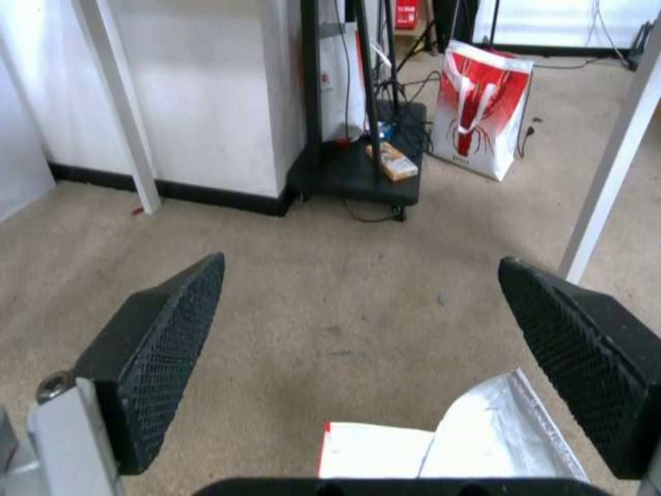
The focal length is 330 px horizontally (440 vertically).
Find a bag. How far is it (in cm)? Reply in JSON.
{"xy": [480, 102], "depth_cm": 112.1}
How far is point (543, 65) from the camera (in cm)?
224.8
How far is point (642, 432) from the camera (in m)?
0.069
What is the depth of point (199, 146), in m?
1.027
